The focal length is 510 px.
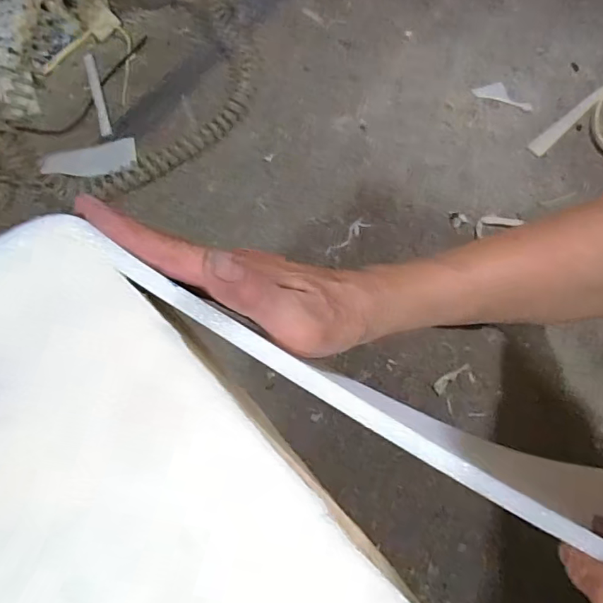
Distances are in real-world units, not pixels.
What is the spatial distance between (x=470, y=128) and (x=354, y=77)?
0.284m

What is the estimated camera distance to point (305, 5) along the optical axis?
120.0 cm

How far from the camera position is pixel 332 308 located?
26.2 cm

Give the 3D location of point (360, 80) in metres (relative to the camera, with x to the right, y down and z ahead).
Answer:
(0.133, -0.497, 1.144)

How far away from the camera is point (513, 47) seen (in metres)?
1.141

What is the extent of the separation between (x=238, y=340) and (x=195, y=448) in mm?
55

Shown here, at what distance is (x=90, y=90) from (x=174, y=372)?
1137 mm

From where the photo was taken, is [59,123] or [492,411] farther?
[59,123]

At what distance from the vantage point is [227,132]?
1.125m

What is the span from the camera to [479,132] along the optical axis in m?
1.120

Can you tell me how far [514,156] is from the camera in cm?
110.5

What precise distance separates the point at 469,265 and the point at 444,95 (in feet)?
3.199

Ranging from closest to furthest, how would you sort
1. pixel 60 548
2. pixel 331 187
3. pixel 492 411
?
pixel 60 548 < pixel 492 411 < pixel 331 187

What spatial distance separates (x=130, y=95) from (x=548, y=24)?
3.183 feet

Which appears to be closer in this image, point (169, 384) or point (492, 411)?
point (169, 384)

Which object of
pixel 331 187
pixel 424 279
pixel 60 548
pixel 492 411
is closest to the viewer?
pixel 60 548

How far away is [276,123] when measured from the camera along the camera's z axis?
1.135m

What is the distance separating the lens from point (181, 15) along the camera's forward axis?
1.201 metres

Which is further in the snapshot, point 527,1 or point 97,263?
point 527,1

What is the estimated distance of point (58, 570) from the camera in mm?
231

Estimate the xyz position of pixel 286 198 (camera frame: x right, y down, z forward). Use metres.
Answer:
(-0.033, -0.223, 1.096)

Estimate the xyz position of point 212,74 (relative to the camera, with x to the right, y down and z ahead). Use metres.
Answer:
(-0.200, -0.511, 1.144)

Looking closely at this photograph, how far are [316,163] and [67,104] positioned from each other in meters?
0.597
